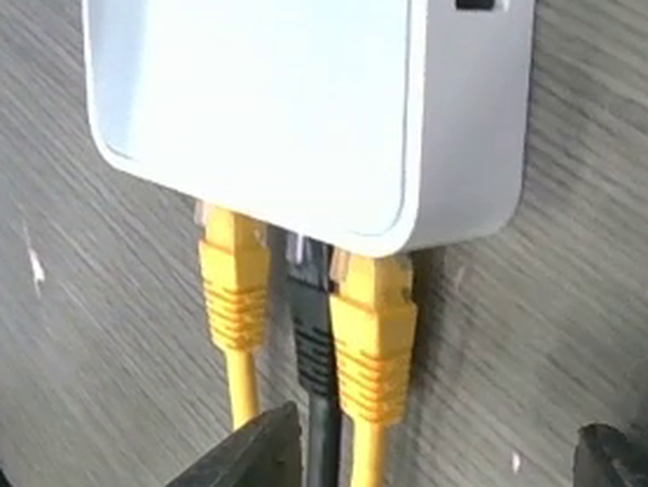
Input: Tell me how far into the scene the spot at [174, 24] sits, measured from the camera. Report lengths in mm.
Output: Approx. 187 mm.
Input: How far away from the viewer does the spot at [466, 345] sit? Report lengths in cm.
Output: Approx. 17.1 cm.
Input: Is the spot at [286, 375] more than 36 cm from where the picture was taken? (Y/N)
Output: N.
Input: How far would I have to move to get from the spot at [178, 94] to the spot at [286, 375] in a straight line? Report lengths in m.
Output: Approx. 0.064 m.
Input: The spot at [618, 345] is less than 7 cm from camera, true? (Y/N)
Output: N.
